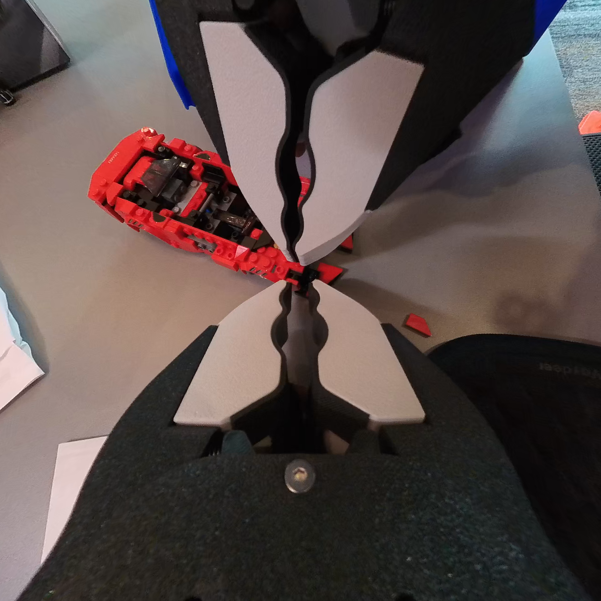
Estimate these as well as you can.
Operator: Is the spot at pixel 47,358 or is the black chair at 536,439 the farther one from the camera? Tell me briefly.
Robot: the spot at pixel 47,358
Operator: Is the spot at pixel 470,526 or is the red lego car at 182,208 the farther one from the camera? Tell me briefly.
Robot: the red lego car at 182,208
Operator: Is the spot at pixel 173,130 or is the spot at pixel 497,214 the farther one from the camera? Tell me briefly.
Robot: the spot at pixel 173,130
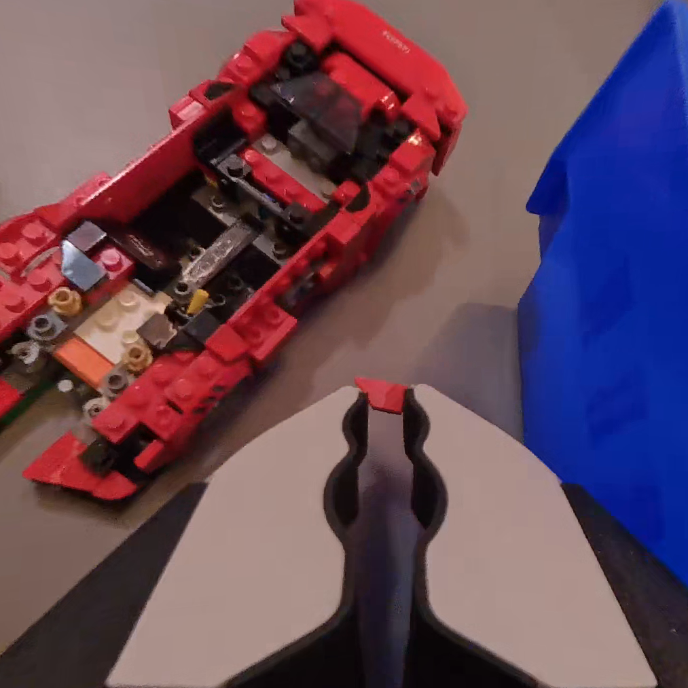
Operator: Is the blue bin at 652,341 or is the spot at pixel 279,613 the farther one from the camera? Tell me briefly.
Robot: the blue bin at 652,341
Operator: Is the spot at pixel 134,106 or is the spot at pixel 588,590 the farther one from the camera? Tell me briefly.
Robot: the spot at pixel 134,106
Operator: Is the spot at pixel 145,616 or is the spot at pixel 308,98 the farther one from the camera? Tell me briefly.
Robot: the spot at pixel 308,98
